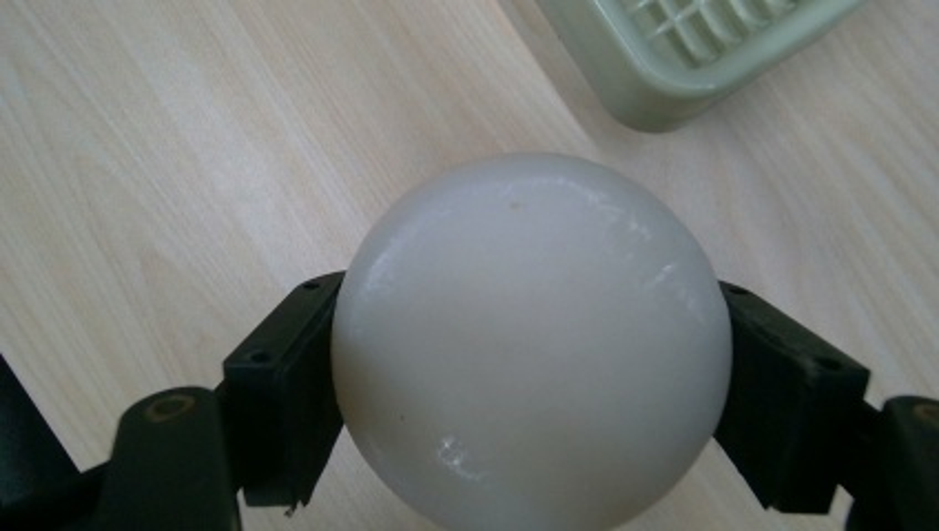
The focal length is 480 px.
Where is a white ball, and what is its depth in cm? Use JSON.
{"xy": [532, 326], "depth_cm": 7.1}
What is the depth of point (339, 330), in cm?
7.8
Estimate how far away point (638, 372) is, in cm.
7.2
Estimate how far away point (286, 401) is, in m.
0.066
